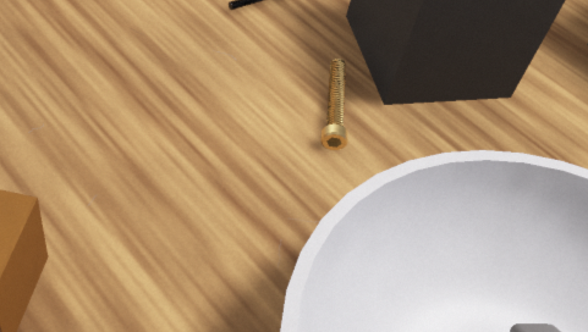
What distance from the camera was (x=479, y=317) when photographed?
178 mm

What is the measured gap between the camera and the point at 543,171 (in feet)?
0.57

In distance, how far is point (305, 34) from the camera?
243 mm

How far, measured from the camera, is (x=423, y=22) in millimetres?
203

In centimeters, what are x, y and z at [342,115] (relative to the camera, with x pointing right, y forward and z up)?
(1.4, 21.4, 1.5)

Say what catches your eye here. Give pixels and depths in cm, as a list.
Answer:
- bowl [488, 265]: 18.2 cm
- block [452, 0]: 19.9 cm

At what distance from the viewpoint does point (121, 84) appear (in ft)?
0.70

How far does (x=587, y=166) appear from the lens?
224 millimetres

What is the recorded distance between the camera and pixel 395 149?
0.706 ft

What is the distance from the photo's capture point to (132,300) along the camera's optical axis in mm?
169
